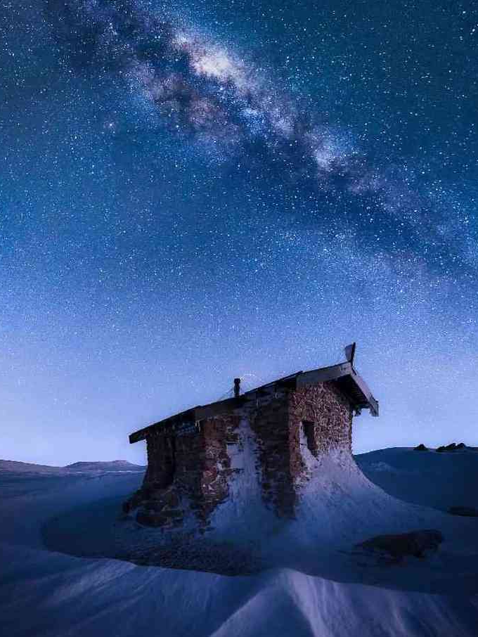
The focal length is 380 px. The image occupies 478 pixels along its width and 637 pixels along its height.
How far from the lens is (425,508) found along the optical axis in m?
14.5

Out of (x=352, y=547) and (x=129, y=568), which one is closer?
(x=129, y=568)

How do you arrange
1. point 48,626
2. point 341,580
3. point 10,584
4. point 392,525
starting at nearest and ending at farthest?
1. point 48,626
2. point 10,584
3. point 341,580
4. point 392,525

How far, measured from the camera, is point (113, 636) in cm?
518

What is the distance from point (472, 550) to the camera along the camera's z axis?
32.8ft

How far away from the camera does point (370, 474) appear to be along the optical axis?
82.4ft

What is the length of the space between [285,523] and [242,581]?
4.93 meters

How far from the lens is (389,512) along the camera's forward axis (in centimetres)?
1288

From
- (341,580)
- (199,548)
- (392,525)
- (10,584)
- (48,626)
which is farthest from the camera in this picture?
(392,525)

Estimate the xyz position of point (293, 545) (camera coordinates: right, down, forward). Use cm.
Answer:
(141, 596, 1001)

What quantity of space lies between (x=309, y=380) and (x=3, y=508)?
577 inches

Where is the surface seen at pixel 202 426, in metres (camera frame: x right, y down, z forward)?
(-1.16, 3.47, 11.96)

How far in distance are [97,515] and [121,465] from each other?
44.9m

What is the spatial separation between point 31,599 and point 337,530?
8011mm

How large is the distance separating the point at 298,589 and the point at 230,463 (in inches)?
245

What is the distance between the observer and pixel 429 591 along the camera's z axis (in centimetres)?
703

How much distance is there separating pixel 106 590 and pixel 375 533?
8095 millimetres

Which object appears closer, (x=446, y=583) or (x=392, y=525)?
(x=446, y=583)

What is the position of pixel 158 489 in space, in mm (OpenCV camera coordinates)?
(-2704, 5817, 12821)

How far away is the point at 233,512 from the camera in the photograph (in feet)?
37.2

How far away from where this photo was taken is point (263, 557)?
9.37 meters

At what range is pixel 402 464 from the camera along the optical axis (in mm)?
28474
